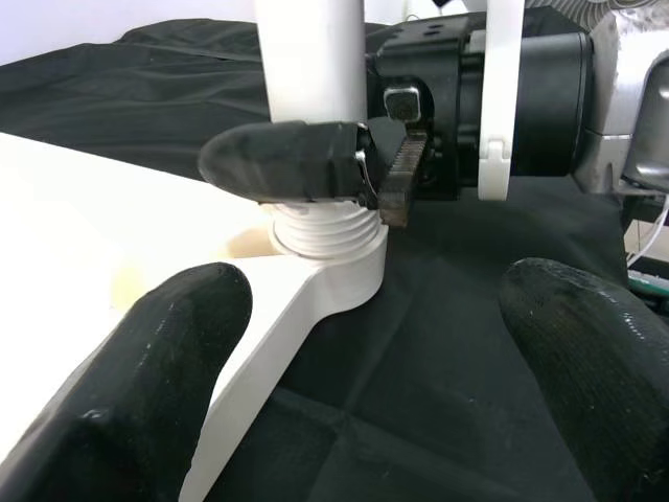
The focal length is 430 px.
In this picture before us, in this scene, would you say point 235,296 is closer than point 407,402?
Yes

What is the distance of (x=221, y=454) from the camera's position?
147mm

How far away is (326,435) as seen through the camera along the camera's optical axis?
175 millimetres

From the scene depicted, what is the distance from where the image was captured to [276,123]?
136 mm

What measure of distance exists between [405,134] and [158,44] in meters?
0.561

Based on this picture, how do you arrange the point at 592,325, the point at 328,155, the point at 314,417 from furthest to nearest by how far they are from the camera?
the point at 314,417 → the point at 328,155 → the point at 592,325

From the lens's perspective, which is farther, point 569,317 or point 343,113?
point 343,113

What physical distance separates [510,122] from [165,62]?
510 mm

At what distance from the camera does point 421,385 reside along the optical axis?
18.9cm

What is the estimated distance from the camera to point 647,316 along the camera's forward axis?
0.067 metres

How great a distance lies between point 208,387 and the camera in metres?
0.079

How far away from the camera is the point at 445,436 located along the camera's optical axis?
17.2cm

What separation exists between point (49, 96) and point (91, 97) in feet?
0.192

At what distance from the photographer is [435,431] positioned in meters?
0.173

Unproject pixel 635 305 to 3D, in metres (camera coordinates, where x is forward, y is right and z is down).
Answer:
(0.069, 0.048, 0.009)

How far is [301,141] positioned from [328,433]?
119 mm

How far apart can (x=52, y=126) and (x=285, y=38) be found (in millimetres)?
394

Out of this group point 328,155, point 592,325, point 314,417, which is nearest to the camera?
point 592,325

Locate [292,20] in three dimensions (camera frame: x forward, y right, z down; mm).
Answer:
(132, -14, -72)

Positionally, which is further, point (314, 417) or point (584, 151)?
point (314, 417)

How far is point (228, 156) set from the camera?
0.458ft

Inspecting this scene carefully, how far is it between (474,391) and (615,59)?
0.438 feet

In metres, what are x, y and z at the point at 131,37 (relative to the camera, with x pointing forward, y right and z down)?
(0.589, -0.288, -0.296)
